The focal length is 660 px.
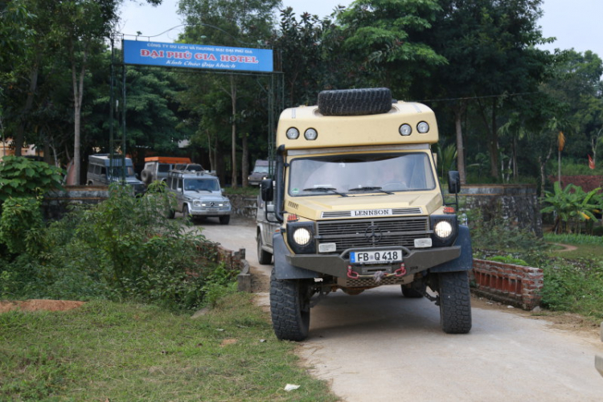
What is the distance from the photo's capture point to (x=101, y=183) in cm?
3369

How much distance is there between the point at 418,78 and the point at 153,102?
19.0 m

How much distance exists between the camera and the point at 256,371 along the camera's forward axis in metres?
6.34

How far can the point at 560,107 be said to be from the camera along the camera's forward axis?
3100cm

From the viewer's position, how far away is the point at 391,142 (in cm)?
841

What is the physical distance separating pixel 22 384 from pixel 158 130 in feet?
131

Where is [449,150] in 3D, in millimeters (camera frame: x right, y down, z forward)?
(5761, -1952, 25672)

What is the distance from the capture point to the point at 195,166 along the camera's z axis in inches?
1563

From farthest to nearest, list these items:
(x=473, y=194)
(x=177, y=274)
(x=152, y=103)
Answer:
(x=152, y=103) → (x=473, y=194) → (x=177, y=274)

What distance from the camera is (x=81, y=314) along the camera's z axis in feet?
29.1

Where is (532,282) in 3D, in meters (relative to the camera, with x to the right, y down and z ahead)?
(3.35, 1.18, 9.58)

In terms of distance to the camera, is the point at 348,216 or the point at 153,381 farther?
the point at 348,216

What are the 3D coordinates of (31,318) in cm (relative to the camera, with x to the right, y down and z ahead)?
(-335, 146, 821)

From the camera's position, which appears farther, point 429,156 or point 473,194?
point 473,194

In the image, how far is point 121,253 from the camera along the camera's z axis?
449 inches

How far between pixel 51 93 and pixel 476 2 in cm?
1994

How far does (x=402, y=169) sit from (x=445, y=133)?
2871cm

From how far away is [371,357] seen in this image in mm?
6824

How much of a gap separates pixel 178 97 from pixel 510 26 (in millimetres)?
19665

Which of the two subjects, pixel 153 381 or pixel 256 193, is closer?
pixel 153 381

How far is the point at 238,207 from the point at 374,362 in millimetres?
24942

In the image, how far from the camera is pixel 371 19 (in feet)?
97.9

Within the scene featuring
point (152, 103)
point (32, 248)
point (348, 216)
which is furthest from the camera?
point (152, 103)
